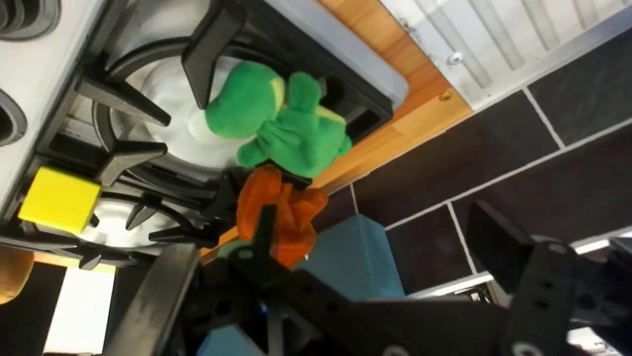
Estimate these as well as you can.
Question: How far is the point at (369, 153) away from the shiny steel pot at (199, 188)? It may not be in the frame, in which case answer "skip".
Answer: skip

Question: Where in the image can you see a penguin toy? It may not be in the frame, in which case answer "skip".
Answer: skip

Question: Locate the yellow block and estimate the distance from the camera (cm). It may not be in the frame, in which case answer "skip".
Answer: (59, 198), 18.9 centimeters

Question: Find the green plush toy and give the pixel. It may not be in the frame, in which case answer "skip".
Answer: (287, 126)

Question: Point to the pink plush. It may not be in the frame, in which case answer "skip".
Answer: skip

